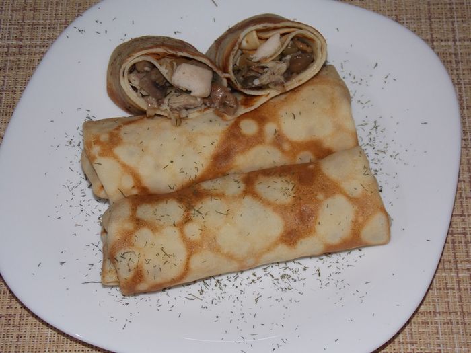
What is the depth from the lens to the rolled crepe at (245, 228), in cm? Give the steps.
Edge pixels: (103, 250), (380, 194)
Actual size across the line of sight ≈ 15.5 cm
Size in pixels = √((380 − 103)² + (250 − 194)²) = 283 px
Focal length ≈ 1060 px
Distance from the camera = focal length × actual size / size in pixels = 1060 × 15.5 / 283 = 58.1 cm
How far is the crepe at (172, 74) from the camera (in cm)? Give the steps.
Edge pixels: (106, 76), (238, 101)
Actual size across the line of sight ≈ 7.8 cm
Size in pixels = √((238 − 106)² + (101 − 76)²) = 134 px
Distance from the camera = focal length × actual size / size in pixels = 1060 × 7.8 / 134 = 61.7 cm
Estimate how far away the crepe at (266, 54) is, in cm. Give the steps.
Edge pixels: (205, 54), (327, 54)
Actual size across the line of sight ≈ 7.2 cm
Size in pixels = 327 − 205 = 122 px
Distance from the camera = focal length × actual size / size in pixels = 1060 × 7.2 / 122 = 62.6 cm
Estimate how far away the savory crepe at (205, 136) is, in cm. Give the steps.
Edge pixels: (81, 167), (350, 103)
Actual size across the line of sight ≈ 15.9 cm
Size in pixels = √((350 − 81)² + (167 − 103)²) = 277 px
Distance from the camera = focal length × actual size / size in pixels = 1060 × 15.9 / 277 = 60.8 cm
